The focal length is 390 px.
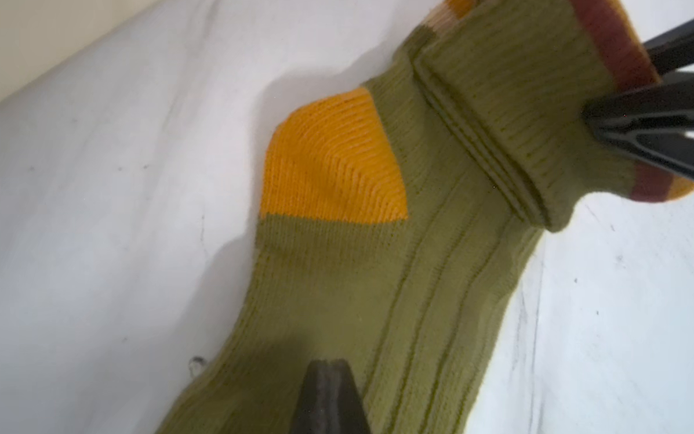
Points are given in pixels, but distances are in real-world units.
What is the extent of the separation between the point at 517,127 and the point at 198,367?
0.117m

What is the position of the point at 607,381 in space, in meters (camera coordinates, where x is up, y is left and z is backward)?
(-0.060, -0.104, -0.171)

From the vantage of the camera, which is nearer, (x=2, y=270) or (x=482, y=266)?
(x=2, y=270)

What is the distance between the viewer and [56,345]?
0.313 ft

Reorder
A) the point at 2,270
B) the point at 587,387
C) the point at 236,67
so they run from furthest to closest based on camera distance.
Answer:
the point at 587,387 → the point at 236,67 → the point at 2,270

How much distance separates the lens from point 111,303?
101mm

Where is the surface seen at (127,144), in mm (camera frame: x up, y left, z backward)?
(19, 61, -104)

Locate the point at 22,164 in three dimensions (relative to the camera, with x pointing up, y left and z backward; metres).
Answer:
(0.013, 0.082, -0.094)

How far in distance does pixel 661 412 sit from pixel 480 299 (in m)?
0.107

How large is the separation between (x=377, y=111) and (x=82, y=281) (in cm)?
9.4

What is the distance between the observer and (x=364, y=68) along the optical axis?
13.8cm

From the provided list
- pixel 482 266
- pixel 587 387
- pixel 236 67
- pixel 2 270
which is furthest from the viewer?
pixel 587 387

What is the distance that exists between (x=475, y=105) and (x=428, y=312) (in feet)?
0.214

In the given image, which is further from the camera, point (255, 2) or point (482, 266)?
point (482, 266)

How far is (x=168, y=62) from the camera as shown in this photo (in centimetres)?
11.0

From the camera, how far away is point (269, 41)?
0.405ft

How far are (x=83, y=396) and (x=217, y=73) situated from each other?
0.285 feet

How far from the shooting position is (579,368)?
0.165 metres

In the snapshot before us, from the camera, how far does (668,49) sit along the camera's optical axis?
10.7 cm

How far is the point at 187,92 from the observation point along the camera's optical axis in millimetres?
112

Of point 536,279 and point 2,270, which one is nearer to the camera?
point 2,270

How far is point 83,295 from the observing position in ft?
0.322

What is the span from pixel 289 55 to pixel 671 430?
0.212 meters
